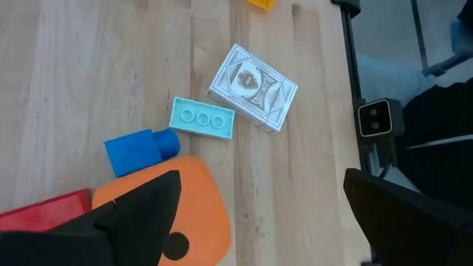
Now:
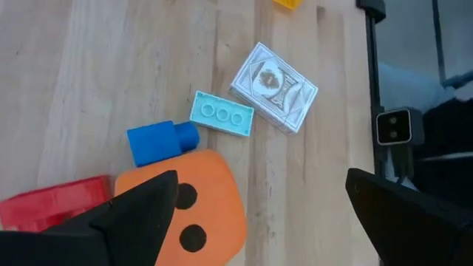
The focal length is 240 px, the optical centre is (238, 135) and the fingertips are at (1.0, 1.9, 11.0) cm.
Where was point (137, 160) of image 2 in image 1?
[116, 171]
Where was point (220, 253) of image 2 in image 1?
[205, 259]
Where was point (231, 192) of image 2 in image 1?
[213, 197]
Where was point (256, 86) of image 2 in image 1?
[235, 87]
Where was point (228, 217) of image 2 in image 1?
[211, 222]
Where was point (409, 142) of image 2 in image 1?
[391, 133]
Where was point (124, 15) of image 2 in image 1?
[95, 27]
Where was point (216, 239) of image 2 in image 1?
[200, 245]
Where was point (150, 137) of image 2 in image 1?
[129, 146]
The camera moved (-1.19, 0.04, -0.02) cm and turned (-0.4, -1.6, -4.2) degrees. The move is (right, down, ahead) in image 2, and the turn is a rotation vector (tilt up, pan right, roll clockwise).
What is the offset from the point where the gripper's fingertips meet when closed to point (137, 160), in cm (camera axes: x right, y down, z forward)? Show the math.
In image 1: (116, 171)
Lens distortion: small
Corrected for the turn = (116, 171) rotated by (0.4, 1.6, 4.2) degrees = (122, 160)
Parallax in x = 122 - 137 = -15 px
Pixels from centre = 122 - 238 = -116 px
Depth = (focal length × move right - pixels from centre × move ahead) / parallax = (240 × (-1.19) - (-116) × (-0.02)) / (-15) = (-285.6 - 2.32) / (-15) = -287.92 / (-15) = 19.2 cm
Right of the camera = (x - centre x) × depth / focal length = (137 - 238) × 19.2 / 240 = -8.1 cm
Down from the camera = (y - centre y) × depth / focal length = (160 - 135) × 19.2 / 240 = 2.0 cm
From the fingertips = (right, down, depth) - fingertips = (-8.1, 2.0, 19.2) - (1.0, 1.9, 11.0) = (-9.1, 0.1, 8.2) cm
If I closed now, would that point be between the fingertips? no
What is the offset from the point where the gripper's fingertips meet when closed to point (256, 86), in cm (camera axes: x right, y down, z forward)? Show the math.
In image 1: (235, 87)
Lens distortion: small
Corrected for the turn = (235, 87) rotated by (0.4, 1.6, 4.2) degrees = (245, 85)
Parallax in x = 245 - 256 = -11 px
Pixels from centre = 245 - 238 = 7 px
Depth = (focal length × move right - pixels from centre × move ahead) / parallax = (240 × (-1.19) - 7 × (-0.02)) / (-11) = (-285.6 - (-0.14)) / (-11) = -285.46 / (-11) = 26.0 cm
Right of the camera = (x - centre x) × depth / focal length = (256 - 238) × 26.0 / 240 = 1.9 cm
Down from the camera = (y - centre y) × depth / focal length = (86 - 135) × 26.0 / 240 = -5.3 cm
From the fingertips = (right, down, depth) - fingertips = (1.9, -5.3, 26.0) - (1.0, 1.9, 11.0) = (0.9, -7.2, 15.0) cm
If I closed now, would that point be between the fingertips? no
